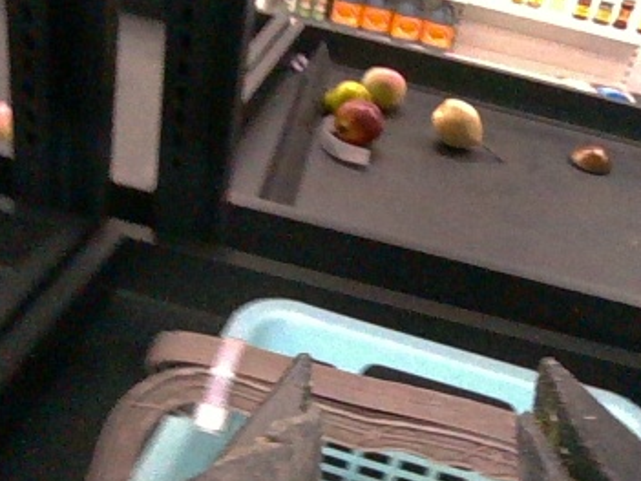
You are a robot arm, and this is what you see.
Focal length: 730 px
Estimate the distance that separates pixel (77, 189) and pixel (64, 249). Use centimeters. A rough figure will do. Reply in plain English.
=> Around 8cm, point to point.
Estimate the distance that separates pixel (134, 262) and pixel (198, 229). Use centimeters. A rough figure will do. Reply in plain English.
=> Around 8cm, point to point.
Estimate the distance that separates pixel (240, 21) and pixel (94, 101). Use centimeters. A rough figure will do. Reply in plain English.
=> Around 19cm, point to point.
